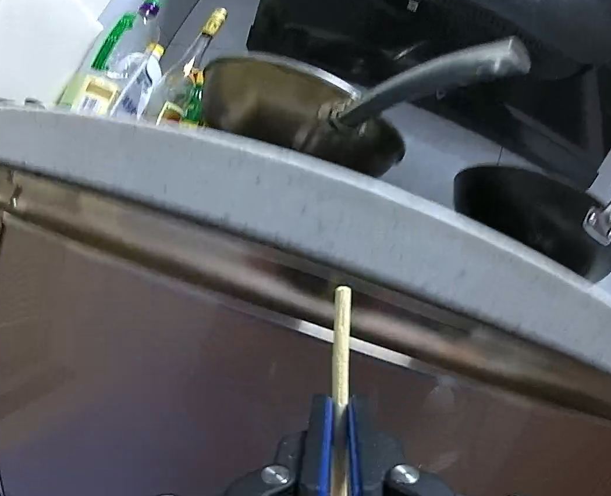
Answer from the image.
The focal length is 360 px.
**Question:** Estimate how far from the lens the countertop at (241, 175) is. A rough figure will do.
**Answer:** 17 cm

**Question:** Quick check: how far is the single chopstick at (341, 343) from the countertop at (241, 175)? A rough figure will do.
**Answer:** 10 cm

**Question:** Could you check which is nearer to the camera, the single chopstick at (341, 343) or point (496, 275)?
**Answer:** the single chopstick at (341, 343)

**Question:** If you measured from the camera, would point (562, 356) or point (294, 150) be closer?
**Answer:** point (562, 356)

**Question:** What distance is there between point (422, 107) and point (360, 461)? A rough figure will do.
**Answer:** 78 cm

